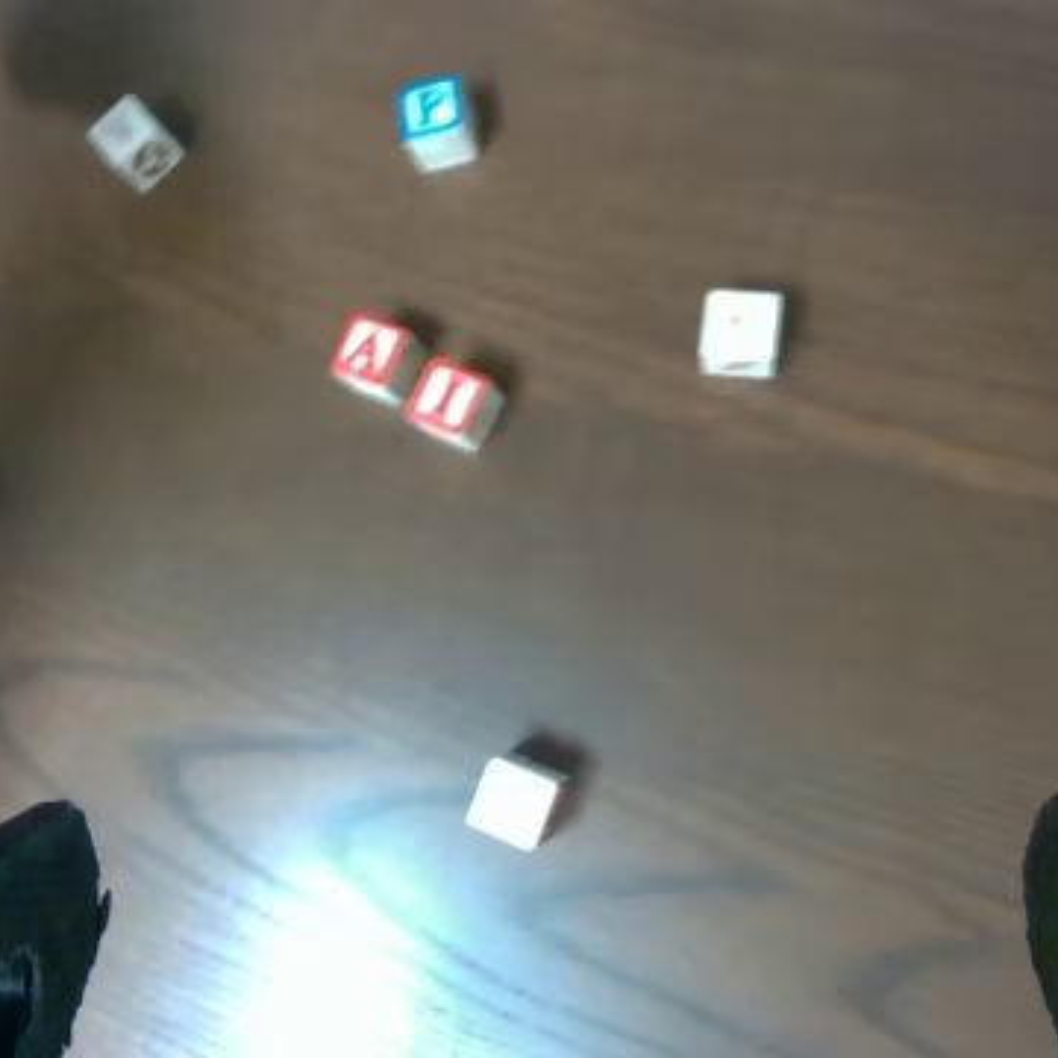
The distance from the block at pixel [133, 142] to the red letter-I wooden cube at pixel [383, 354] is 19.1 centimeters.
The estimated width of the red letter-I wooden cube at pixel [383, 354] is 3.8 centimeters.
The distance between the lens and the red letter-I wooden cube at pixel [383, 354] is 44.3 centimeters.
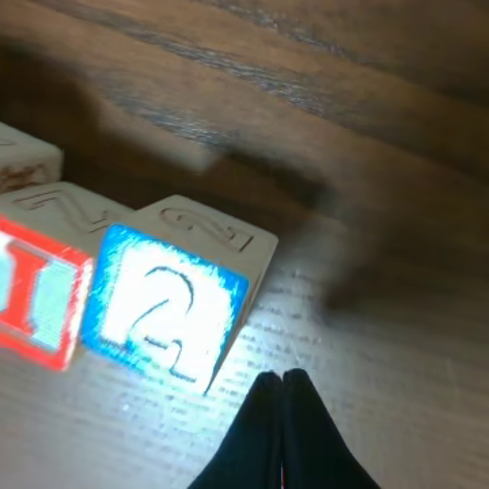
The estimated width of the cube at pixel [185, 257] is 3.0 centimeters.
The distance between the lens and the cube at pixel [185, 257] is 8.3 centimeters.
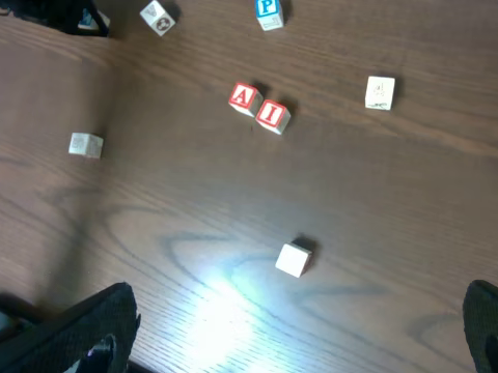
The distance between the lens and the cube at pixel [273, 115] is 41.6 centimeters.
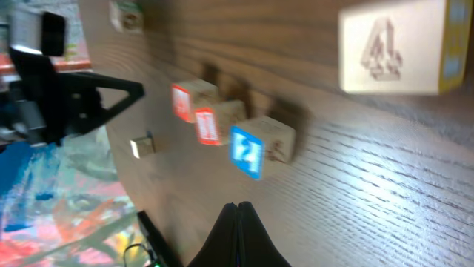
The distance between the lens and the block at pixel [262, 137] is 14.4 centimeters.
